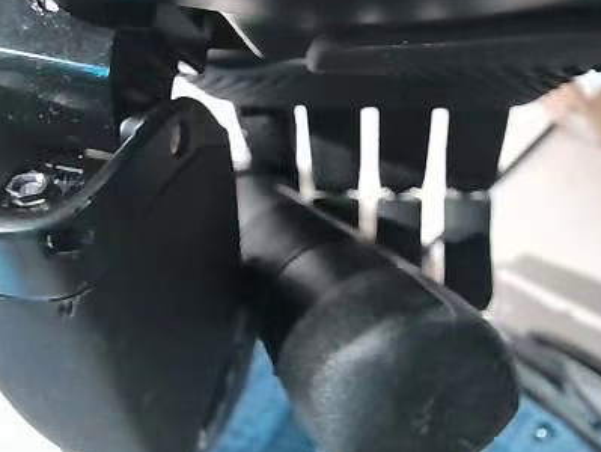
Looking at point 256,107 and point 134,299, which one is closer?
point 134,299

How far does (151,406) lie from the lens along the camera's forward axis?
0.236 feet

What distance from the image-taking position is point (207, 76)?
83 millimetres

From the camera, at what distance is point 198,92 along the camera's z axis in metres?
0.10

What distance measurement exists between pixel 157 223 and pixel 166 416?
0.107 ft

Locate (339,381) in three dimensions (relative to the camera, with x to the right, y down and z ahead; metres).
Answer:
(0.006, 0.024, 0.067)

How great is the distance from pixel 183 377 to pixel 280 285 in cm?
2.2

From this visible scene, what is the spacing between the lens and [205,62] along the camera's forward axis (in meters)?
0.08

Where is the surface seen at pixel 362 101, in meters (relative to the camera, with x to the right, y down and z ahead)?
(0.011, -0.022, 0.082)

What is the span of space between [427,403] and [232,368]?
3.7 cm

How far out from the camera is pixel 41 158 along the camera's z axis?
0.06 m

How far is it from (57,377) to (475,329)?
0.204 feet

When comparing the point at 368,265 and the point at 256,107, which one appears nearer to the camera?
the point at 368,265

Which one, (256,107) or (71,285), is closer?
(71,285)

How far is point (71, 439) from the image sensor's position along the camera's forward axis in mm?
76

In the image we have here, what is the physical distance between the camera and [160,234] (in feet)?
0.22

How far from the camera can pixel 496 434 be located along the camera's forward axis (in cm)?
7.3

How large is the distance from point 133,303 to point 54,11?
3.8 cm

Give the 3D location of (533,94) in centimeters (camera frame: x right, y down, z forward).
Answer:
(3.9, -2.2, 7.4)

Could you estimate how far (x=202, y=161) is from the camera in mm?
71
